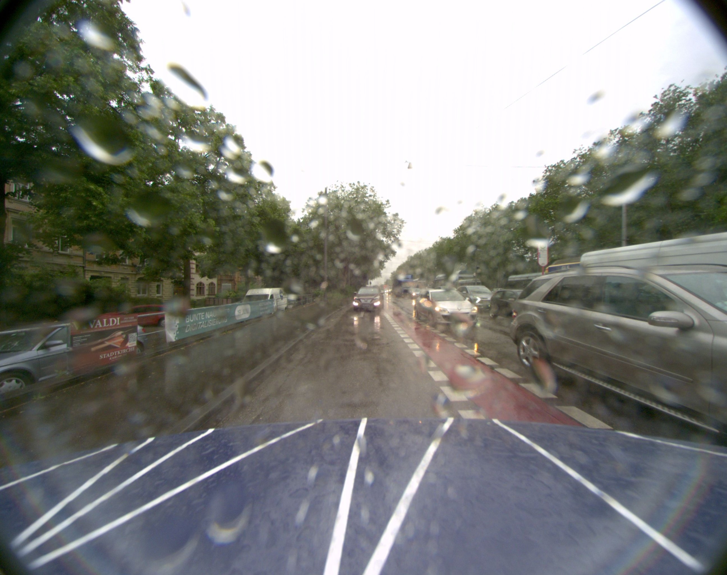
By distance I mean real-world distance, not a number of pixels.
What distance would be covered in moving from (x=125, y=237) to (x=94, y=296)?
1560 cm

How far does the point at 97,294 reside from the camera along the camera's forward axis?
18.0 m

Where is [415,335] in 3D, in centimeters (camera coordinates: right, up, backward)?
(176, -156, -882)

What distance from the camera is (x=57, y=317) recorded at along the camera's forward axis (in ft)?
52.4

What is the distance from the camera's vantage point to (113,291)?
18878mm

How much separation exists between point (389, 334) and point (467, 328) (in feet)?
10.2

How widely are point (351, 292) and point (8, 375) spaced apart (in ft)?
147

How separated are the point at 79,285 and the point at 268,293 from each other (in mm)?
12642

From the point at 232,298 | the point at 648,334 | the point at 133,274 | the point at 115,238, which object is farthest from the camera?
the point at 232,298

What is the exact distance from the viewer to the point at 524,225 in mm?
38134

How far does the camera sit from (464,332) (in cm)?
920

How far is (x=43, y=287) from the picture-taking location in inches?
597

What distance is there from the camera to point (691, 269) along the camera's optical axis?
4738 mm

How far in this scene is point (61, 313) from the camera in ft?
53.1

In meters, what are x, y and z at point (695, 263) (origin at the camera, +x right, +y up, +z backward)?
(6.04, 0.49, -4.66)

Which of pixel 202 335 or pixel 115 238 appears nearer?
pixel 202 335

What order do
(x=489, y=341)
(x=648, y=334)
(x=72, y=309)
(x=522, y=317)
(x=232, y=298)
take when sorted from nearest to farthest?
(x=648, y=334) < (x=522, y=317) < (x=489, y=341) < (x=72, y=309) < (x=232, y=298)

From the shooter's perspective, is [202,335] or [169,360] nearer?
[169,360]

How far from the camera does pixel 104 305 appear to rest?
62.6ft

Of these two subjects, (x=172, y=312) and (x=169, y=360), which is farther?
(x=172, y=312)

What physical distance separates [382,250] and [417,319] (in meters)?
36.7

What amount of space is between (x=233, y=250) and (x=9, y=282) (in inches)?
422

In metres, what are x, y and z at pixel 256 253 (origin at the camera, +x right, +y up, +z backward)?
(-11.90, 4.05, -27.95)
